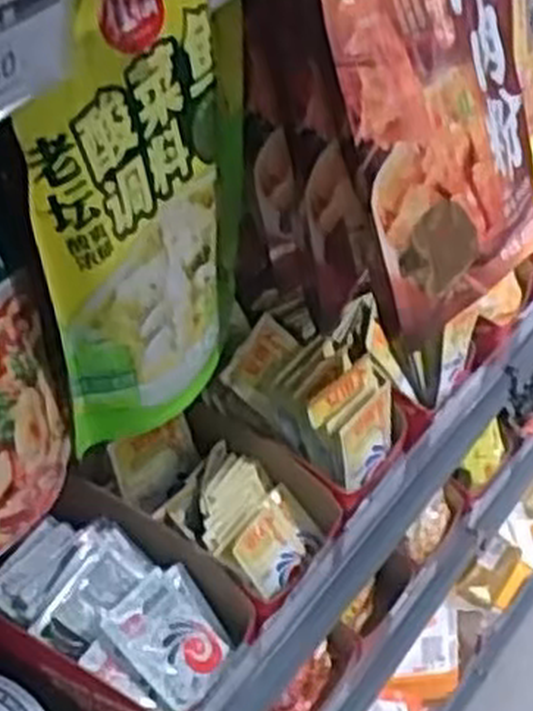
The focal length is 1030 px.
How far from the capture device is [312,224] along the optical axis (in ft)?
2.211

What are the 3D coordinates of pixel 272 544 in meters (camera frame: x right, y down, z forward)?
(0.004, 0.147, 0.795)

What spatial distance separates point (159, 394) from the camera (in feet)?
2.097

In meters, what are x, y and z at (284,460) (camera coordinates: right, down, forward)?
(0.014, 0.085, 0.828)

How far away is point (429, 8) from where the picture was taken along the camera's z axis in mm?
639

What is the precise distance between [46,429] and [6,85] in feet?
0.806

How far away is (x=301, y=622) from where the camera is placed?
2.594ft

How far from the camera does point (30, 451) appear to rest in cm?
55.2

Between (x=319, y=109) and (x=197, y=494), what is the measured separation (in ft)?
1.064

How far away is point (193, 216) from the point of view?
2.024 ft

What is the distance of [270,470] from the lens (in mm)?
833

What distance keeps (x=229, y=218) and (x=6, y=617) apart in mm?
311

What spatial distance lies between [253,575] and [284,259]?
0.241 m

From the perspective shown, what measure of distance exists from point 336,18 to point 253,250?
0.191m

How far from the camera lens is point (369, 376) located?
0.863 m

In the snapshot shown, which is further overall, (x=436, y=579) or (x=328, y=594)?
(x=436, y=579)

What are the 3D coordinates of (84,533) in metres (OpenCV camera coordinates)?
(-0.136, 0.133, 0.771)

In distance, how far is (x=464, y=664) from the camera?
51.50 inches

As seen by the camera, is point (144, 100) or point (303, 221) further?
point (303, 221)

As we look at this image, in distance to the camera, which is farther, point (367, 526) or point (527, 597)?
point (527, 597)

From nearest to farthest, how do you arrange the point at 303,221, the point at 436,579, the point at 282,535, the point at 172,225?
the point at 172,225 < the point at 303,221 < the point at 282,535 < the point at 436,579

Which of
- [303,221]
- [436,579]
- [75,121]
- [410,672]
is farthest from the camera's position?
[410,672]

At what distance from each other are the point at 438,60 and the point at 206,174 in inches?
6.36
